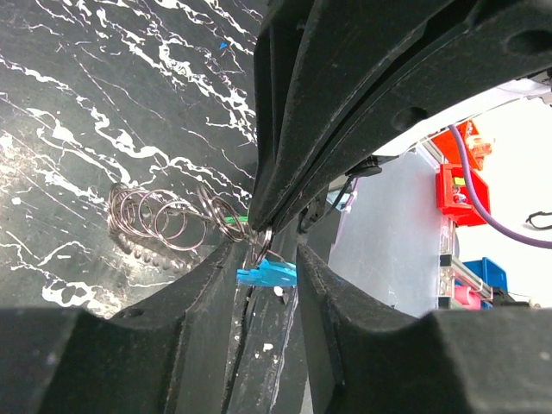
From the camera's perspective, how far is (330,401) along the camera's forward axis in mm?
73

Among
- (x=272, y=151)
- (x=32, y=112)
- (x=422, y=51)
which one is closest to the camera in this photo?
(x=422, y=51)

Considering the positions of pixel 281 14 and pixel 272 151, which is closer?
pixel 281 14

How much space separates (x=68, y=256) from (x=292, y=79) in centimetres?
32.0

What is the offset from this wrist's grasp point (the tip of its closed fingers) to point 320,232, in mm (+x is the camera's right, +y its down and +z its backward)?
(86, 20, -414)

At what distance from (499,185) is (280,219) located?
2726 millimetres

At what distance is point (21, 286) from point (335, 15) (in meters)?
0.344

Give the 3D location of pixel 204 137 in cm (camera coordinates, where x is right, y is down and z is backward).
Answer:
(-8.7, -9.6, -45.1)

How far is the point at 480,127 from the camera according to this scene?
8.682 feet

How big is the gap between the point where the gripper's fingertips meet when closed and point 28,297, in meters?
0.267

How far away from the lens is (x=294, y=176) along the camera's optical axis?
117 mm

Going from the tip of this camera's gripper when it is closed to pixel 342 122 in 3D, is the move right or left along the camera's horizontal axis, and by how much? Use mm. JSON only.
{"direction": "right", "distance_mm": 23}

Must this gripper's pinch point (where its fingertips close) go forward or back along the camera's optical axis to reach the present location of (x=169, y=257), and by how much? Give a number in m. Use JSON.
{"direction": "forward", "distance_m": 0.239}

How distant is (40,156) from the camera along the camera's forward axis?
0.325 m

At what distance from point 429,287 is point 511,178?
205.1cm

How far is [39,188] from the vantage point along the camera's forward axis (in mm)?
319

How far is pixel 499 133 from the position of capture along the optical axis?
2.510 metres

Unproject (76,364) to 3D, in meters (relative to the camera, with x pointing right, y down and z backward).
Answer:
(-0.018, 0.014, -0.031)

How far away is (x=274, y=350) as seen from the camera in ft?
1.509

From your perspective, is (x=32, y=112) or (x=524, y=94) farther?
(x=32, y=112)

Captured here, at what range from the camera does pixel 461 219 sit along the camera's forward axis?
0.892 m

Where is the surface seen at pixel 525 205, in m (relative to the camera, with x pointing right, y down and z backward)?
(1.660, -0.026, -2.164)

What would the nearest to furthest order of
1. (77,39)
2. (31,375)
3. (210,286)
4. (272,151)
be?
(31,375) < (210,286) < (272,151) < (77,39)

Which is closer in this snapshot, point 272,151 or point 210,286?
point 210,286

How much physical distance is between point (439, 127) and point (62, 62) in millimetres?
425

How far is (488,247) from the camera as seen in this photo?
7.110ft

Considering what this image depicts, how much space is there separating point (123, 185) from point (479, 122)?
9.939 ft
